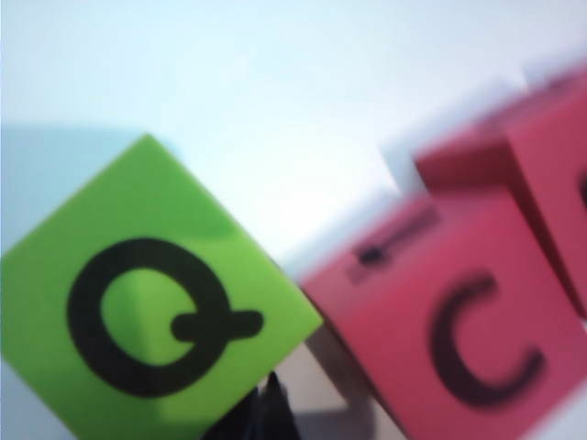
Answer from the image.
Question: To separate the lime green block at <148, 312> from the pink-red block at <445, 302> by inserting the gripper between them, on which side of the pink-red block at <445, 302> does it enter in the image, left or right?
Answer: Left.

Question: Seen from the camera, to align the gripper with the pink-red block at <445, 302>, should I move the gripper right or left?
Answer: Right.

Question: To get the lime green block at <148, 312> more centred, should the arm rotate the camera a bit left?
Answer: Yes.

